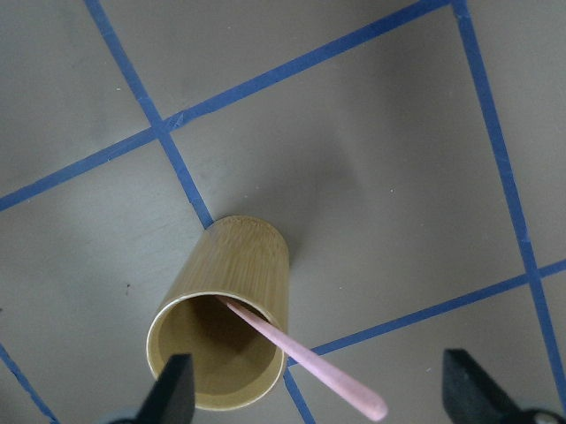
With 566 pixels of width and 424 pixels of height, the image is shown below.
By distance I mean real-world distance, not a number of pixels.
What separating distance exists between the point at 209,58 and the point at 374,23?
0.405 ft

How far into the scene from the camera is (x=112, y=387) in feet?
1.324

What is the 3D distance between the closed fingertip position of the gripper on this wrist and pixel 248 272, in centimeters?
10.0

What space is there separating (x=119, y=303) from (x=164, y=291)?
4.4 cm

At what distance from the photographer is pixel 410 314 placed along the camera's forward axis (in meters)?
0.369

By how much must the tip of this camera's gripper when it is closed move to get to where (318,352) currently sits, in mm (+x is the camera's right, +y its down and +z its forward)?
(18, 75, 225)

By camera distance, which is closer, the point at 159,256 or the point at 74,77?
the point at 74,77

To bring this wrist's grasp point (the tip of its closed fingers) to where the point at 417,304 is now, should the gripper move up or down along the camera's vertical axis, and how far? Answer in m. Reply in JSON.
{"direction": "down", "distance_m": 0.025}

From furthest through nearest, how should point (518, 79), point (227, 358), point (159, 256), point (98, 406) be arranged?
point (98, 406)
point (159, 256)
point (518, 79)
point (227, 358)

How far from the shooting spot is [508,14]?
11.44 inches

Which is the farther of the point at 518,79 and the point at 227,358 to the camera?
the point at 518,79

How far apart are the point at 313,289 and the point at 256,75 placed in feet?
0.613

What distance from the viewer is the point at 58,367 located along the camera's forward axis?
397 mm

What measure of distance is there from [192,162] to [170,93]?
5.6 cm

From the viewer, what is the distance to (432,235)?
34.5 centimetres

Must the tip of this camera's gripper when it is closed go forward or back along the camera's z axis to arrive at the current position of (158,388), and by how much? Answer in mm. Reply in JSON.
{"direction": "back", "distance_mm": 40}

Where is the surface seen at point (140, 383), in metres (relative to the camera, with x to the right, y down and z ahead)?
(-0.146, 0.172, 0.401)

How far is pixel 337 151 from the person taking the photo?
12.77 inches

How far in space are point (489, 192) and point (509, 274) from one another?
0.080 meters

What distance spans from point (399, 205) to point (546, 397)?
254 mm

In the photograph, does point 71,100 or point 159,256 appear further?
point 159,256

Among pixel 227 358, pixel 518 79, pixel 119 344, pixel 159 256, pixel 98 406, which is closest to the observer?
pixel 227 358

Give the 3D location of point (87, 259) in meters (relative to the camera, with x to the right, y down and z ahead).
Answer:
(-0.177, 0.044, 0.359)

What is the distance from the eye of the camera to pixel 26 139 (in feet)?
1.070

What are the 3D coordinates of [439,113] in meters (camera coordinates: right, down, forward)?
(0.116, -0.074, 0.313)

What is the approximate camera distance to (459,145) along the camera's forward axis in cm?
32.0

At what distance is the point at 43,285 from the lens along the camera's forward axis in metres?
0.368
